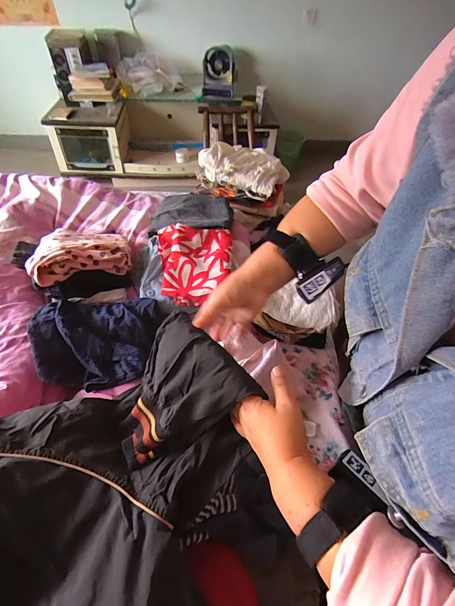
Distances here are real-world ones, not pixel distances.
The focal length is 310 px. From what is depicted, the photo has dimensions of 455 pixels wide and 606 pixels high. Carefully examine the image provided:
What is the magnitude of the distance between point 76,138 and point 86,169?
0.183 m

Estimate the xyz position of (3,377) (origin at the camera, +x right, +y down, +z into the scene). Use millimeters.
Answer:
(-392, 130, 542)

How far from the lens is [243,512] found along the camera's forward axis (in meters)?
0.467

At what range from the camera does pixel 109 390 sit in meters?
0.568

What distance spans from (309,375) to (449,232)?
1.825 feet

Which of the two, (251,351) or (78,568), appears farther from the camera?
(251,351)

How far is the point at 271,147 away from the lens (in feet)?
6.953

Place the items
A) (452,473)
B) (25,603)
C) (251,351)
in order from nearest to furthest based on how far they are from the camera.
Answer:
(452,473)
(25,603)
(251,351)

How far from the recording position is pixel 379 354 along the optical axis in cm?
29.6

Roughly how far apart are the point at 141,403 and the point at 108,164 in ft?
7.046

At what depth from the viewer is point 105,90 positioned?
1.734 m

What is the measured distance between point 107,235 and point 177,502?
0.680 meters

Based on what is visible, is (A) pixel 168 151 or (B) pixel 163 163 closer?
(B) pixel 163 163

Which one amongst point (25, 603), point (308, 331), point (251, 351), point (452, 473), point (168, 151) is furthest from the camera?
point (168, 151)

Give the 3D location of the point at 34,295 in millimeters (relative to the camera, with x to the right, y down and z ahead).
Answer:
(-460, -19, 737)

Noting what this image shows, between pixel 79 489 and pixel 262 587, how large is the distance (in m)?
0.269

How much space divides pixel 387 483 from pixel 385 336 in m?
0.120

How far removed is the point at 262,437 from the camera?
32.5 centimetres

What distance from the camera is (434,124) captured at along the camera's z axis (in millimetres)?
197

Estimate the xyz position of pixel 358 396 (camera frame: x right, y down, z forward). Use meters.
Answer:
(0.152, 0.108, 0.358)

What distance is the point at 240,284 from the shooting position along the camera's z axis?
0.421 metres

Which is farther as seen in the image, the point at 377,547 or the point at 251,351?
the point at 251,351

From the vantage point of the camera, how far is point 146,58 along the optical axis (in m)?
2.023
